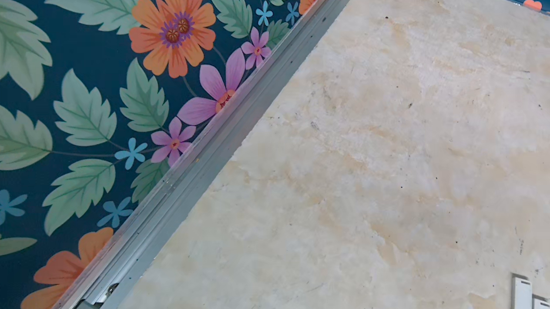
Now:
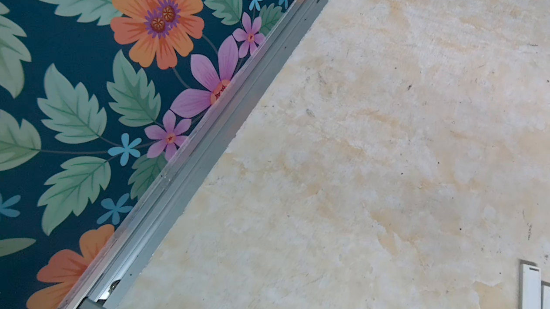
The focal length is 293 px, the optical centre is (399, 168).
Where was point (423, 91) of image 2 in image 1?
[423, 110]
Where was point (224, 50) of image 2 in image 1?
[232, 61]
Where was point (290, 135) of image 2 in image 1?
[294, 146]
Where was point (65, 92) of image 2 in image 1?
[80, 96]
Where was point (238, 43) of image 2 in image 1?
[245, 55]
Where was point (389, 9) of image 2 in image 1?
[392, 31]
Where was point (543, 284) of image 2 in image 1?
[534, 297]
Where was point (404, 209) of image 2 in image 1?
[402, 221]
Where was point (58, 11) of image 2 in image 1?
[81, 20]
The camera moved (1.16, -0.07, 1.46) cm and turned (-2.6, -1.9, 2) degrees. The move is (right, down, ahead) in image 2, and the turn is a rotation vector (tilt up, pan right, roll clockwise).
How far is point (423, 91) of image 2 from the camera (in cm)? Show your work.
Match in image 1: (423, 110)
Lens distortion: small
Without the rotation = (423, 110) rotated by (2.6, 1.9, -2) degrees = (431, 95)
Parallax in x = 431 - 423 = 8 px, too small to triangulate
Depth by eye ~ 36.9 cm
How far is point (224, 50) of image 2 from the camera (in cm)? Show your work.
Match in image 1: (232, 61)
Lens distortion: small, but non-square pixels can throw off triangulation
Depth by eye ~ 38.2 cm
